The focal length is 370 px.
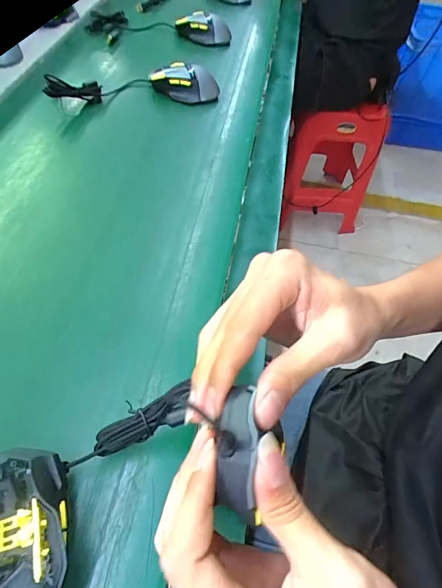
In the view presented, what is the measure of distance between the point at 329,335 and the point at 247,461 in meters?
0.073

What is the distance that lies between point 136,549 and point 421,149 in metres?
2.108

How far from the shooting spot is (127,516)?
276 mm

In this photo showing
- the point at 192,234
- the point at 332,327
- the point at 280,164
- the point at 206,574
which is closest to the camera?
the point at 206,574

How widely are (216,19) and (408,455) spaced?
0.811 meters

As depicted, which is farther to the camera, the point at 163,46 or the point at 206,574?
the point at 163,46

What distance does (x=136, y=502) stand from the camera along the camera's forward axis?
0.925 ft

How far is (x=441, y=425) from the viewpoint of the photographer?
9.94 inches

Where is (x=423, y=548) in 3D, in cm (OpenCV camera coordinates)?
(13.9, 17.4, 25.1)

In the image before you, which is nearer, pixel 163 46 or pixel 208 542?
pixel 208 542

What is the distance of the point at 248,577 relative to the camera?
0.182 m

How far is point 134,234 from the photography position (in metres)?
0.480

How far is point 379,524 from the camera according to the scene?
11.04 inches

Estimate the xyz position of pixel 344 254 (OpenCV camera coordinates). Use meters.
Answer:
(0.483, -0.154, 1.439)

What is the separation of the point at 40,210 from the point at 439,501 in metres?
0.498

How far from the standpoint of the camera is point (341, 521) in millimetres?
302

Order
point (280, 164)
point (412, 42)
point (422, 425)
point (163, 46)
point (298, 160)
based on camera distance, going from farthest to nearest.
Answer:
1. point (412, 42)
2. point (298, 160)
3. point (163, 46)
4. point (280, 164)
5. point (422, 425)

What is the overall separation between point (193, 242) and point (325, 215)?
3.947 ft

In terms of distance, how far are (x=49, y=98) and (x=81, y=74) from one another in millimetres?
339

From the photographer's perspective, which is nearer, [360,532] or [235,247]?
[360,532]

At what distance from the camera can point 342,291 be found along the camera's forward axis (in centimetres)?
20.3

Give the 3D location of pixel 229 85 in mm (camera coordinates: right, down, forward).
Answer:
(16, -366, 643)

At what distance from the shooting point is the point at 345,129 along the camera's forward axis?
3.881 feet
